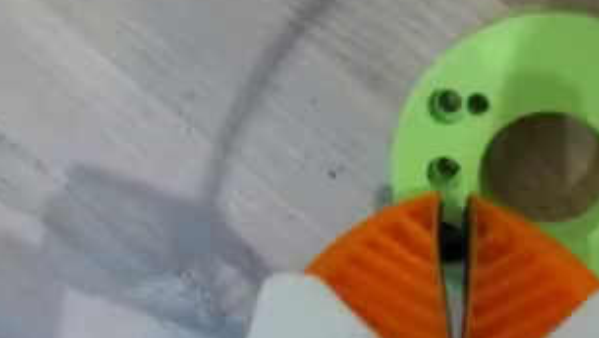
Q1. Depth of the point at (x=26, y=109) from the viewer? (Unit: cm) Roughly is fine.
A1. 26 centimetres

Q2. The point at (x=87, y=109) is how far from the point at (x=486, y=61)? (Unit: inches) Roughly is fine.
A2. 5 inches

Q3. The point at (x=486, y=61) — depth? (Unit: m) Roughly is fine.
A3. 0.18 metres

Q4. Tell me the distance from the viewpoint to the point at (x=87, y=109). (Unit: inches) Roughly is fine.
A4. 10 inches

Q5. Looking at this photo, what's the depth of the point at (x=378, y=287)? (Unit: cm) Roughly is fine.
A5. 16 centimetres

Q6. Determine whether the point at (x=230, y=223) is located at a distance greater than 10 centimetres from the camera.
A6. yes

